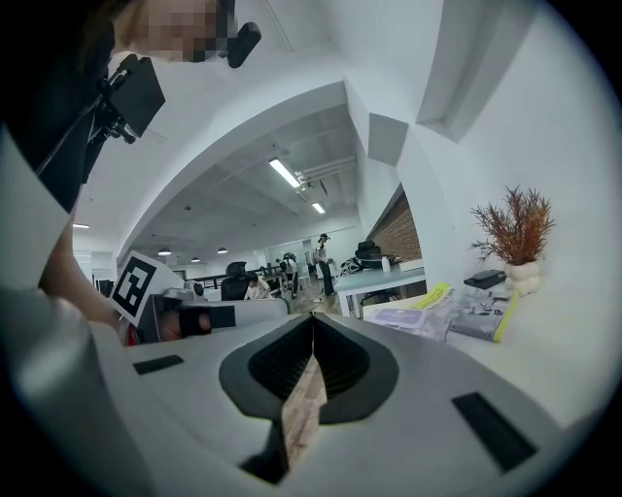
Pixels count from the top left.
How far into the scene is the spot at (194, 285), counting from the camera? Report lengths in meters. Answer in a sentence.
The camera sees the spot at (194, 285) at a depth of 0.151 meters.
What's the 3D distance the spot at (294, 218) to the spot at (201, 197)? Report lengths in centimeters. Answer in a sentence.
The distance from the spot at (294, 218) to the spot at (201, 197) is 274.6 centimeters.
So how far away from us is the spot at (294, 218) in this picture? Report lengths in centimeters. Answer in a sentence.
Measured from the camera, the spot at (294, 218) is 460.8 centimeters away.
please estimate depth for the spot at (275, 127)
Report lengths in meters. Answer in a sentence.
The distance between the lens and the spot at (275, 127) is 1.051 meters.
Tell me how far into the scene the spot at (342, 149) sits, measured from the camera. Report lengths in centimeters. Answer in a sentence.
The range from the camera to the spot at (342, 149) is 272.1 centimeters.
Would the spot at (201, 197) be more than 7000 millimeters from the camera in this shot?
no
